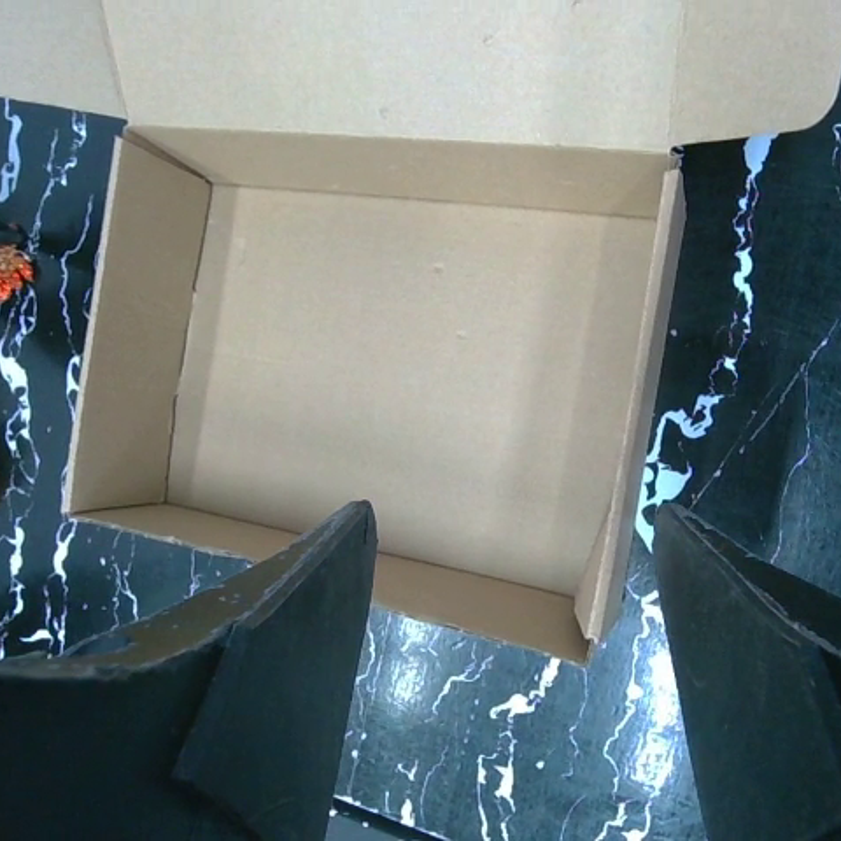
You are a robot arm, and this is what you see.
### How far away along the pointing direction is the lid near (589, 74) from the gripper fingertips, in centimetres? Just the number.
17.7

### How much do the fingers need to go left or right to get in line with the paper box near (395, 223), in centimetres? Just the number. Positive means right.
-6.0

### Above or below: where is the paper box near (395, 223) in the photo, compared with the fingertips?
above

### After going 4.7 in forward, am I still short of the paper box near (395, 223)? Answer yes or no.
yes

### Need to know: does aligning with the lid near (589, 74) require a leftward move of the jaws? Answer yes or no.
no

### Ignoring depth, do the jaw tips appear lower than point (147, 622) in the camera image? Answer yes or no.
no

